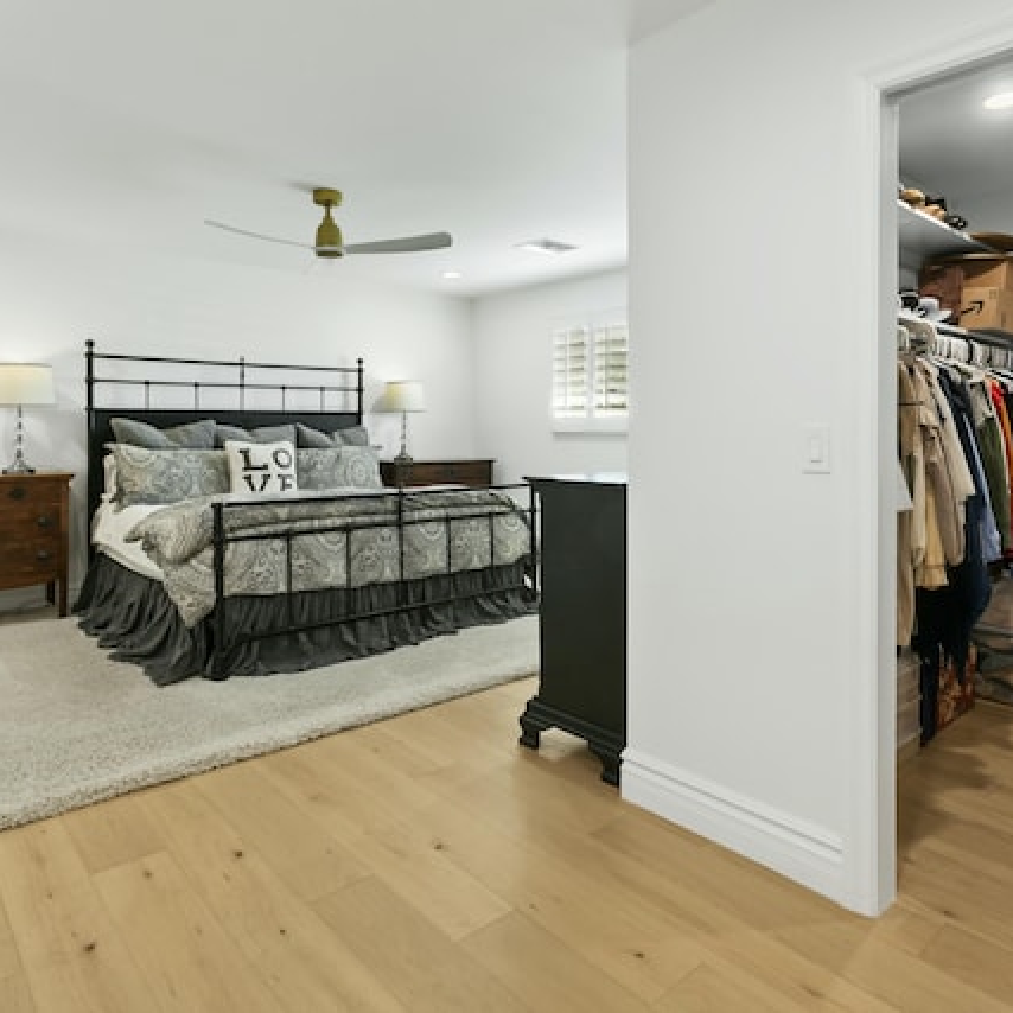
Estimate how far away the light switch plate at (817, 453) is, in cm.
192.7
